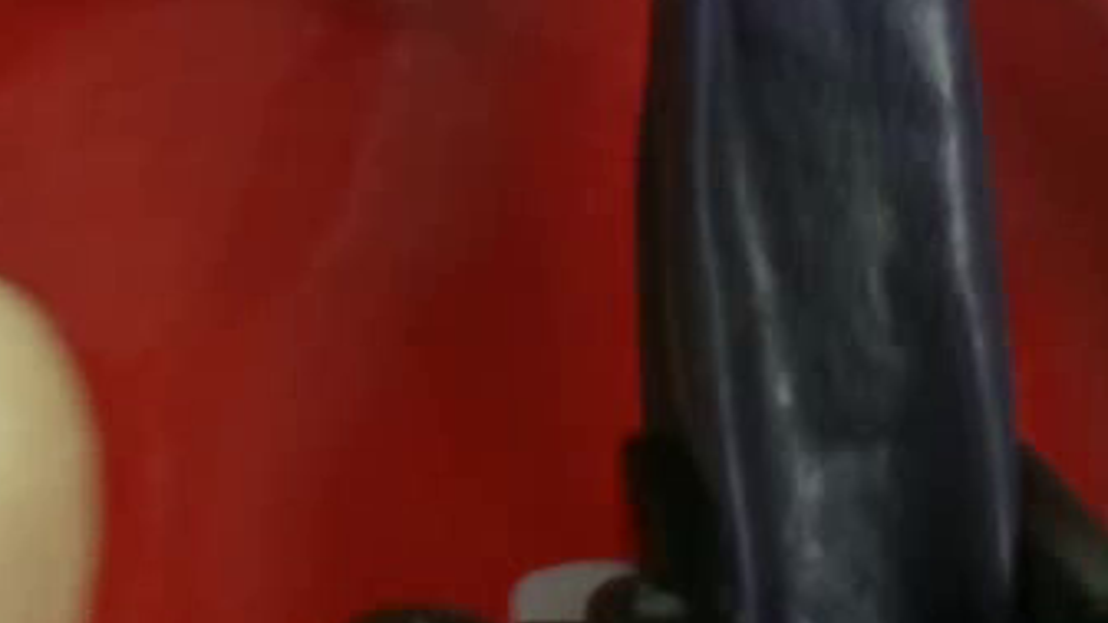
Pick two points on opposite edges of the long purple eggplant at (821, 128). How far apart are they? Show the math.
Actual size ≈ 2.8 cm
Edge pixels: (643, 140), (979, 118)
Size in pixels = √((979 - 643)² + (140 - 118)²) = 337 px
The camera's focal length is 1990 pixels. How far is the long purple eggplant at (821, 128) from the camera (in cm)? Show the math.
Distance = focal length × actual size / size in pixels = 1990 × 2.8 / 337 = 16.5 cm
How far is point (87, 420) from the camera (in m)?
0.247
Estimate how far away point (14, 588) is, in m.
0.225
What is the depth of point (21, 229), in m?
0.277
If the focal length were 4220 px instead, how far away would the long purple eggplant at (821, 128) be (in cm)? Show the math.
Distance = focal length × actual size / size in pixels = 4220 × 2.8 / 337 = 35.1 cm
